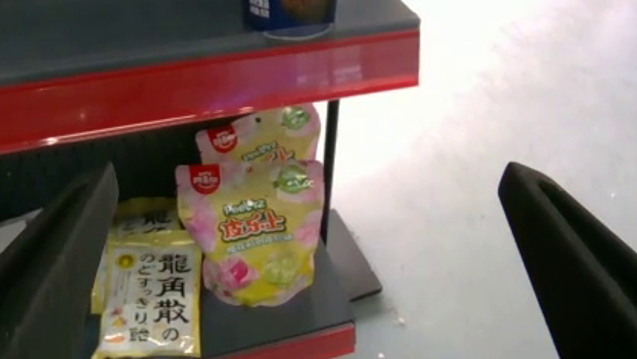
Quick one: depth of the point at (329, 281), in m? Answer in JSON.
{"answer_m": 0.698}
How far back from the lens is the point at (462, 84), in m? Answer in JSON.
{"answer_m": 1.948}
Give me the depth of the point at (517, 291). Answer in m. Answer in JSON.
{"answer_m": 1.334}
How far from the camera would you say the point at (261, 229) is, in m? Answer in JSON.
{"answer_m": 0.597}
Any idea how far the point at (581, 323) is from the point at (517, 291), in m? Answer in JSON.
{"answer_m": 1.347}
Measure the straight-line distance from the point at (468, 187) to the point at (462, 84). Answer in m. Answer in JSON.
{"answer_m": 0.527}
